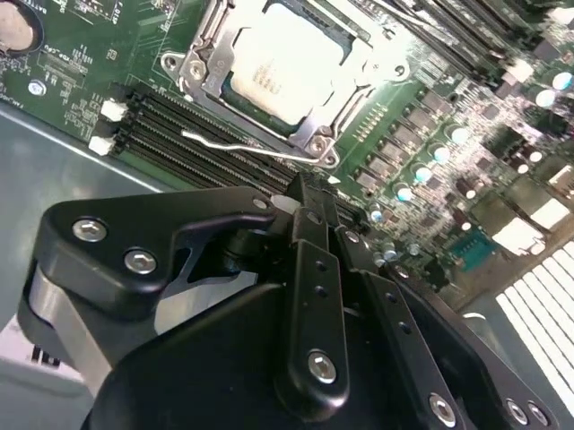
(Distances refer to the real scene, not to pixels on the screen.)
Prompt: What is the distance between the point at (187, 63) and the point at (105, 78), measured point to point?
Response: 4.4 cm

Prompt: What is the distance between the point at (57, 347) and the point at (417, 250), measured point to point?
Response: 20.1 cm

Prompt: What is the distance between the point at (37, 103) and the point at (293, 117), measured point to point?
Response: 13.1 cm

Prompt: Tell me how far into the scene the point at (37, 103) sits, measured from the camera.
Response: 18.0 cm

